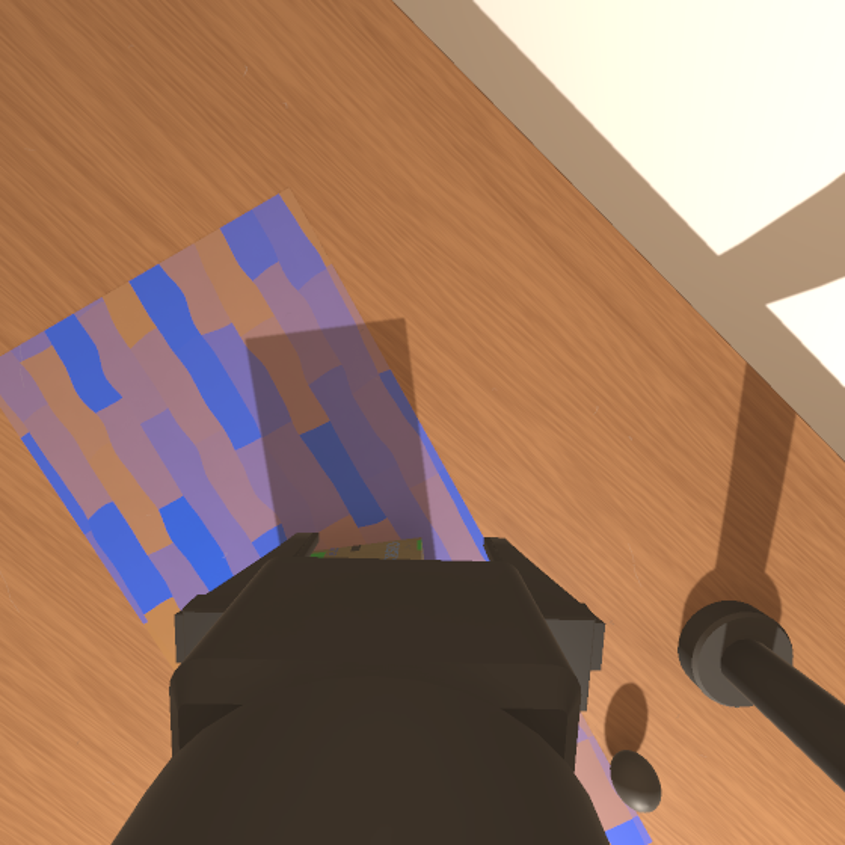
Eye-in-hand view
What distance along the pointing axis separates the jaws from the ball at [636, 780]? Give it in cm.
~13.3 cm.
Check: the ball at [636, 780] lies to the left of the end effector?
No.
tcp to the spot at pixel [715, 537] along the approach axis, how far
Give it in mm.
~169 mm.
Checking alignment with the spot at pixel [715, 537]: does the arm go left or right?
Right.
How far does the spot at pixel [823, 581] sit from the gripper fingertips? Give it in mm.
~431 mm.
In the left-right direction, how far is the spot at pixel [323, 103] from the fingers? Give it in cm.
Left by 6.8 cm.
